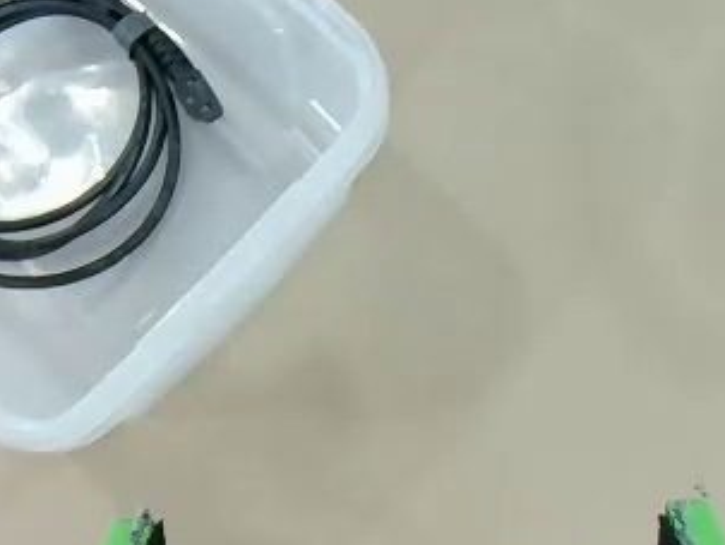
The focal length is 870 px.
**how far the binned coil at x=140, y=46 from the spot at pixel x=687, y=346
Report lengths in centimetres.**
31 centimetres

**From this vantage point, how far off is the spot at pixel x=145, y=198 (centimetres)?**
43 centimetres

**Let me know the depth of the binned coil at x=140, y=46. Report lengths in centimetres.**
41 centimetres

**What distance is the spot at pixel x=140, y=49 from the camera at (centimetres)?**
41 centimetres

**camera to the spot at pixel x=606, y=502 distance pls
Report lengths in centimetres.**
39 centimetres

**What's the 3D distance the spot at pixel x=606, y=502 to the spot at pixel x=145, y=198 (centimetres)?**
27 centimetres

